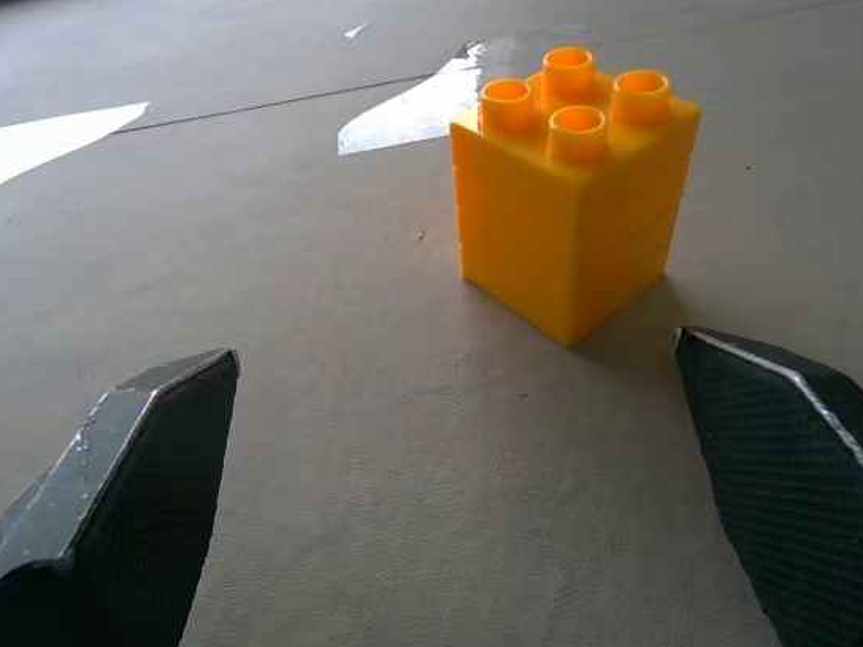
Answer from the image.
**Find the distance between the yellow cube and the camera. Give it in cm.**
10.3

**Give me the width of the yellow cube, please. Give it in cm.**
4.6

